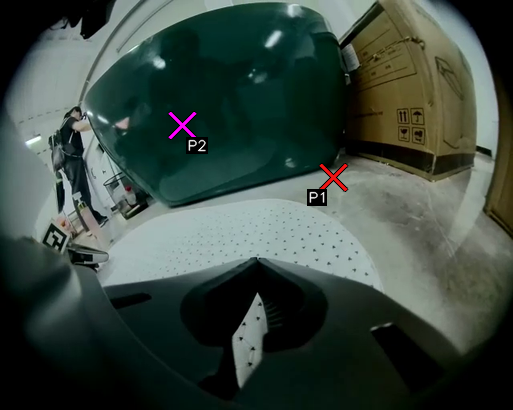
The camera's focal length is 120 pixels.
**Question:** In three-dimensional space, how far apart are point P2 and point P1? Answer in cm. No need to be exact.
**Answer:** approximately 44 centimetres

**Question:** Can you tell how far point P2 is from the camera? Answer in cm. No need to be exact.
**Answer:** approximately 26 centimetres

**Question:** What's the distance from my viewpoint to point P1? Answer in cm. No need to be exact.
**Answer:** approximately 31 centimetres

